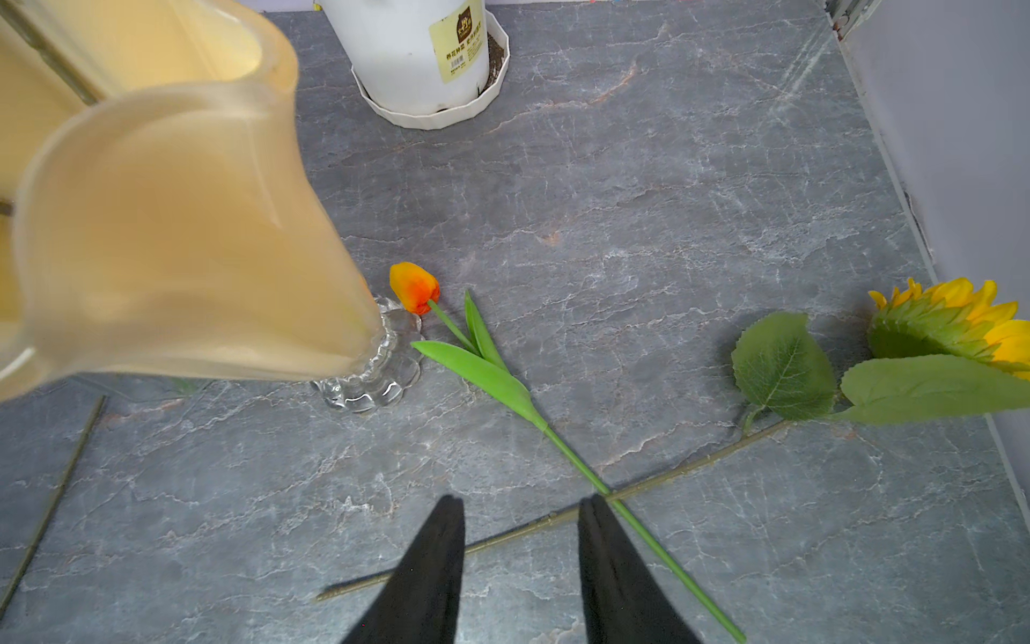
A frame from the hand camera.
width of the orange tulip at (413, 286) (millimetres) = 29
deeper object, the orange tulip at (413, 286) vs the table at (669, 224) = table
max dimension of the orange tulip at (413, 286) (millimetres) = 42
